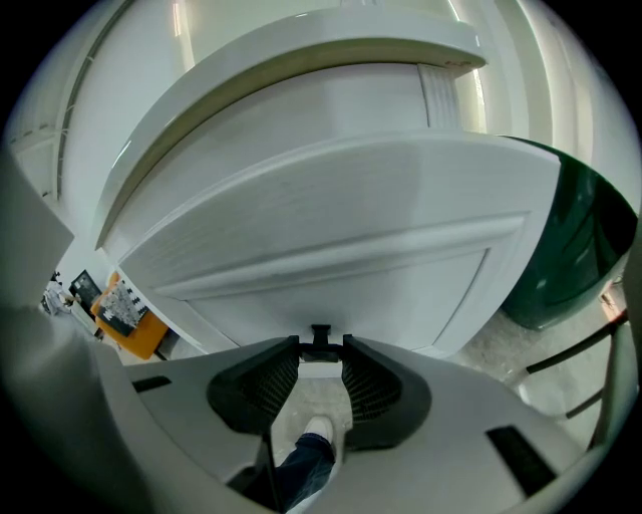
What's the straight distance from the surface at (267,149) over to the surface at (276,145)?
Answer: 1.2cm
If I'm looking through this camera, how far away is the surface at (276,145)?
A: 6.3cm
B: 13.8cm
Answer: B
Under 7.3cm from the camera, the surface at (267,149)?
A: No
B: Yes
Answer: A
